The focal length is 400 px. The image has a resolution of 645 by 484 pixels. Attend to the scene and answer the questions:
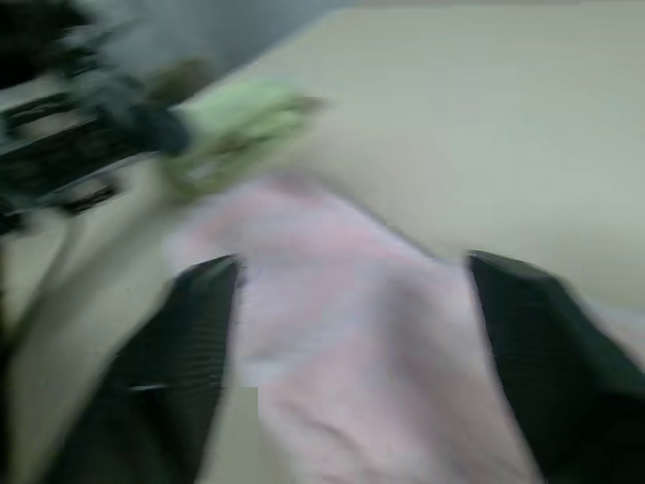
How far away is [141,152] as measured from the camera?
21.8 cm

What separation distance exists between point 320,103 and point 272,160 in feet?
0.31

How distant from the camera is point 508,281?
83 millimetres

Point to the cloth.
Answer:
(333, 304)

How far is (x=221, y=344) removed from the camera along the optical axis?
8.3 cm

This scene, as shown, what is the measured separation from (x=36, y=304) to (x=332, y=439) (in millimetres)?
321

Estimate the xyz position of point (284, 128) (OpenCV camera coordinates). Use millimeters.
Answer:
(-32, -107, 382)

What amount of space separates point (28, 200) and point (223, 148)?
0.19m

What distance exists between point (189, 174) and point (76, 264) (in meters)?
0.15

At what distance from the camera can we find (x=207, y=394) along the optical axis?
73mm

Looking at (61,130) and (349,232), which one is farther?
(349,232)

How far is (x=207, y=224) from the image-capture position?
0.34m

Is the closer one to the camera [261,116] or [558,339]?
[558,339]

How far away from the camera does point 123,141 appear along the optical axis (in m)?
0.21

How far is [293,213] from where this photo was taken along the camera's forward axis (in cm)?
30.8

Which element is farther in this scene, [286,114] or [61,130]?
[286,114]

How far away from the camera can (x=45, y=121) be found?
0.19 meters

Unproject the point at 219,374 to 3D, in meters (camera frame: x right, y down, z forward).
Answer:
(-0.020, 0.027, 0.080)
